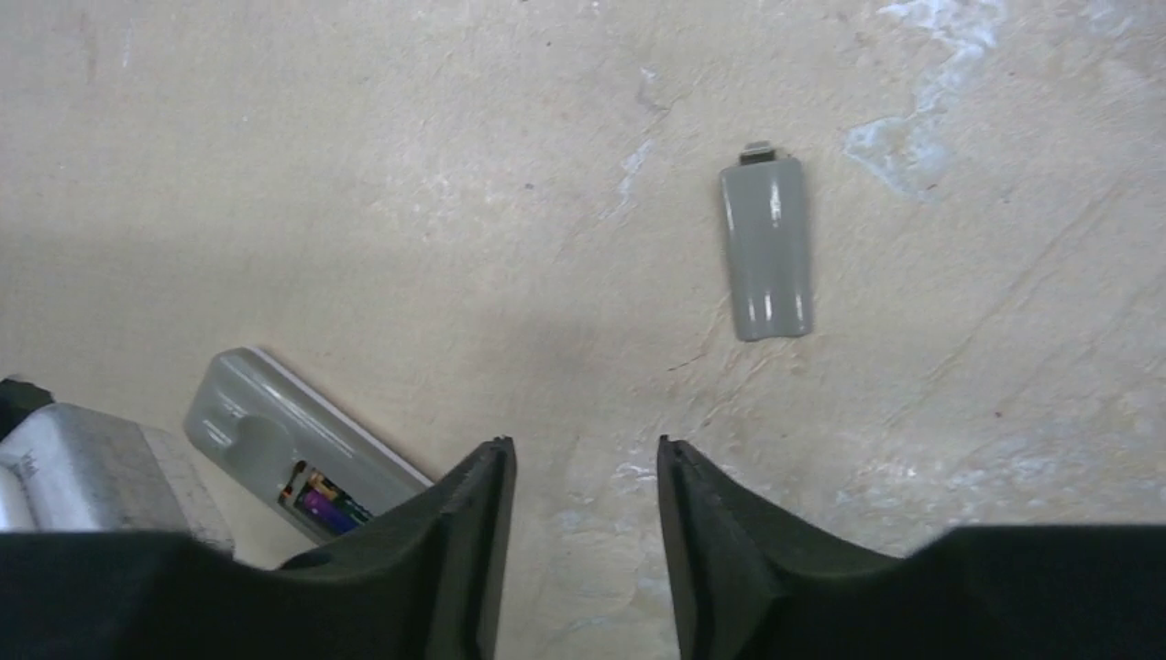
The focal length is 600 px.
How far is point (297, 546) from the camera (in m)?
0.26
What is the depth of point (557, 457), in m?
0.22
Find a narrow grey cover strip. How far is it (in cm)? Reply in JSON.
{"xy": [766, 248], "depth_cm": 18.8}
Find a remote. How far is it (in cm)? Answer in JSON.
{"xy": [275, 421], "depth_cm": 22.3}
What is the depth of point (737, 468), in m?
0.21
